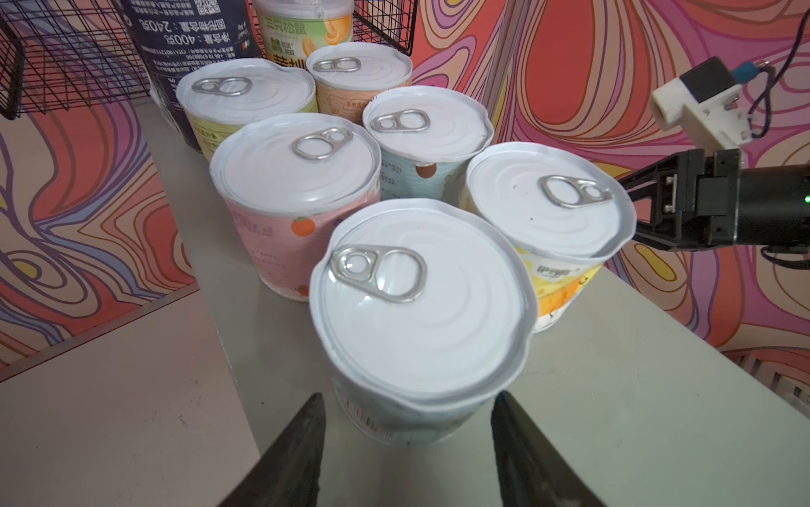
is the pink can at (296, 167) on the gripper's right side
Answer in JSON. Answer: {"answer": false}
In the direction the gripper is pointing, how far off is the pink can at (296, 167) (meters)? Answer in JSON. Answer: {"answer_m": 0.071}
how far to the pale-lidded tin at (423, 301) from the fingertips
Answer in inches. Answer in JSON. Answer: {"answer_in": 1.4}
